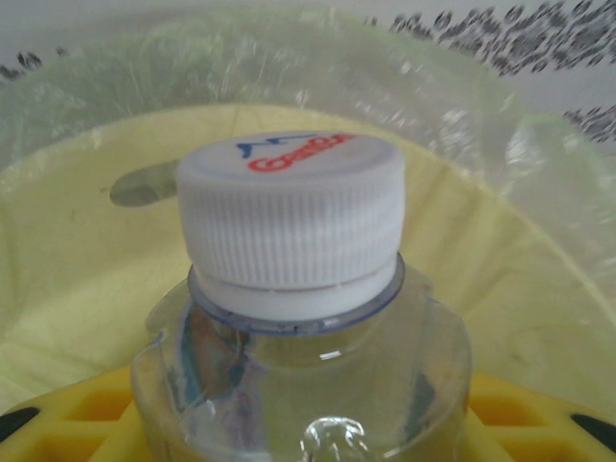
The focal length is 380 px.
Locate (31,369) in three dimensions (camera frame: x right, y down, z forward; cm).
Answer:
(-13.2, 6.6, 18.3)

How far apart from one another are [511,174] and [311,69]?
0.282 ft

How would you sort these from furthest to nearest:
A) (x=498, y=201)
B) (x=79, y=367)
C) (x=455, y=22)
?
1. (x=455, y=22)
2. (x=79, y=367)
3. (x=498, y=201)

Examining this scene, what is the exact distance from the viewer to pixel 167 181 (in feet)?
0.593

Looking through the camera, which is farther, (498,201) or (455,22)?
(455,22)

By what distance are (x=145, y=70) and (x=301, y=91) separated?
0.208 ft

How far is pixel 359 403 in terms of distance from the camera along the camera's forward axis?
0.063 metres

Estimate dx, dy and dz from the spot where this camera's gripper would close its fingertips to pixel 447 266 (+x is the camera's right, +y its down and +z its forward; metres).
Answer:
(0.065, -0.020, 0.076)

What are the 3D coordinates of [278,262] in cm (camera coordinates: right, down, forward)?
(-0.4, 0.5, 6.2)

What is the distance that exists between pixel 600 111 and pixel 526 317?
0.425 metres

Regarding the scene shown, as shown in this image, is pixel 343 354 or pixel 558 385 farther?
pixel 558 385

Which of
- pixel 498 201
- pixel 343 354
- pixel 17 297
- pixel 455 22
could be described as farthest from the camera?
pixel 455 22

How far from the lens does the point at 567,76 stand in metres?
0.372

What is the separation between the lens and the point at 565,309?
13.0 centimetres

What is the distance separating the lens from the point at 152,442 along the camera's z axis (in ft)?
0.201

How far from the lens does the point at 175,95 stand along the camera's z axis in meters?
0.152

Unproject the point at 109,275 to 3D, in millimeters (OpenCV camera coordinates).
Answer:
(-103, 22, 202)

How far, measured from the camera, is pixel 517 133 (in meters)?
0.131

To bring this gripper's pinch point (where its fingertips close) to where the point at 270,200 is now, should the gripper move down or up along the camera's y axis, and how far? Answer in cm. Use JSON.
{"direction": "up", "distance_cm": 3.9}

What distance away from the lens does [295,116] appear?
6.10 inches

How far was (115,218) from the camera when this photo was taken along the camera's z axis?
0.182 m

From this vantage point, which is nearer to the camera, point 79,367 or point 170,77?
point 170,77

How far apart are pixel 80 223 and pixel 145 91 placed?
67 millimetres

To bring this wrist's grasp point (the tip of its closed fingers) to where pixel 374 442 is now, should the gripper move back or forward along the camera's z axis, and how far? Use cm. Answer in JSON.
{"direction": "back", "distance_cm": 3.5}

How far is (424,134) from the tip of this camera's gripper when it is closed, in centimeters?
9.8

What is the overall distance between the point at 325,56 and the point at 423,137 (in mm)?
51
